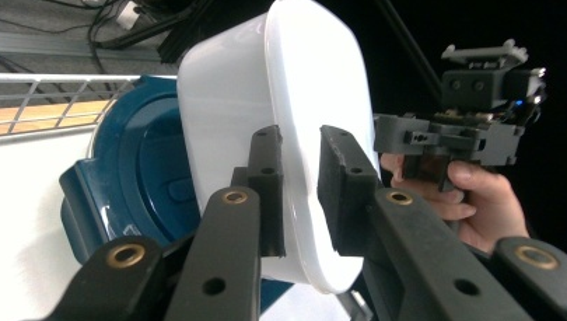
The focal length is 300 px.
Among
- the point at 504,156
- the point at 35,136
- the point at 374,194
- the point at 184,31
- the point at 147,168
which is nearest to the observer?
the point at 374,194

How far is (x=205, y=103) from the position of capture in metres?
0.14

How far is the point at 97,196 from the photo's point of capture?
0.425 ft

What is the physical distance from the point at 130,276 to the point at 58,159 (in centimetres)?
18.1

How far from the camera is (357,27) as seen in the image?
1.20 meters

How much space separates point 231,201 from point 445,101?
9.73 inches

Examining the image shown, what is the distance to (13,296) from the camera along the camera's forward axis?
0.480 ft

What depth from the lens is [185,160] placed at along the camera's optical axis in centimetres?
17.6

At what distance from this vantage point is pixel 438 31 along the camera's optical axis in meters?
1.12

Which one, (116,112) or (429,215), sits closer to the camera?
(429,215)

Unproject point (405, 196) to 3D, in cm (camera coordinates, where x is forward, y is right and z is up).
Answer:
(7.3, 2.9, -0.9)

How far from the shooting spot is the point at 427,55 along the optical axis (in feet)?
3.75

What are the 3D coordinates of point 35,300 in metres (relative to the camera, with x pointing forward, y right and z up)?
(0.152, -0.126, -0.071)

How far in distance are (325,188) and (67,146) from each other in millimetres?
185

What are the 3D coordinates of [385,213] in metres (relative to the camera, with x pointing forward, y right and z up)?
(0.066, 0.022, -0.012)

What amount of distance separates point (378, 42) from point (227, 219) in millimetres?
1268

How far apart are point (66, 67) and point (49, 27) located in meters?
0.17

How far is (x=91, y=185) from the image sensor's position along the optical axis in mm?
130

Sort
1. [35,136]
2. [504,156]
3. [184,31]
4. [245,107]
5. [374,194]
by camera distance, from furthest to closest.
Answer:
[184,31], [504,156], [35,136], [245,107], [374,194]

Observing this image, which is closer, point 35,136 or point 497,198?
point 35,136

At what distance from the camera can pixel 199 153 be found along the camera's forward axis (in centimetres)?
14.9

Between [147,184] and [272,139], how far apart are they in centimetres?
8.4
